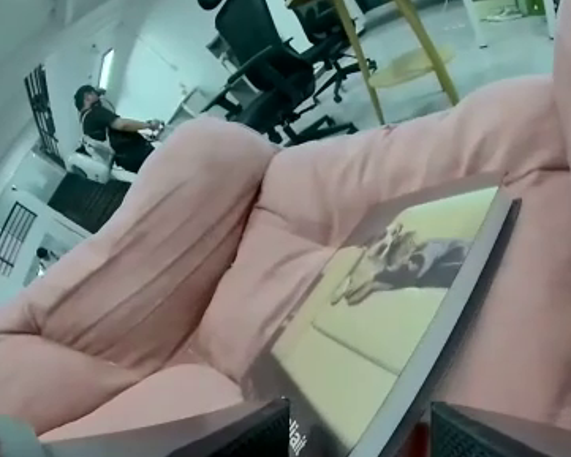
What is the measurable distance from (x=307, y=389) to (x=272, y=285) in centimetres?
15.5

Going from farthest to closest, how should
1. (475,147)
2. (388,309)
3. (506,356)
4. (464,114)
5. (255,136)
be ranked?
(255,136)
(464,114)
(475,147)
(388,309)
(506,356)

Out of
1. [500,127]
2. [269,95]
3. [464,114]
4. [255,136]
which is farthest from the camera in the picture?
[269,95]

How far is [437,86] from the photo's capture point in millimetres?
1106

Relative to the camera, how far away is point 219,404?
19.4 cm

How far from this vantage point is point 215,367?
0.796 feet

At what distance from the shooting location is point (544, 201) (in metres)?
0.100

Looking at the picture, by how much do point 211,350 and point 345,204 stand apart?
0.771ft

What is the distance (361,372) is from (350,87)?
2252mm

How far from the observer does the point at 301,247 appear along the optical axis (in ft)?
1.023

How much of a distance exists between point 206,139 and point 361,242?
0.277m

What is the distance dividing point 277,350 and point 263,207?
211 millimetres

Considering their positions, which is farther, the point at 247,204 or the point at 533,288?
the point at 247,204

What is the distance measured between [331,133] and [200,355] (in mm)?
1297

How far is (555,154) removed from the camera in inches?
4.06

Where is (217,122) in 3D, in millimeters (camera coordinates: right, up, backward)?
(-116, 176, -410)

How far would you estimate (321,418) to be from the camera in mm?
96

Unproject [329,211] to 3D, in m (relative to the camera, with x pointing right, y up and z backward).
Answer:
(0.055, 0.023, -0.308)

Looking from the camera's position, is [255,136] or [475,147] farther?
[255,136]

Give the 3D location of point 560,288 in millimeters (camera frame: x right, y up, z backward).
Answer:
(137, -22, -68)

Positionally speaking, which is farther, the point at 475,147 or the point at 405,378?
the point at 475,147

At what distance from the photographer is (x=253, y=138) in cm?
41.2

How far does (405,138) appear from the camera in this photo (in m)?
0.263
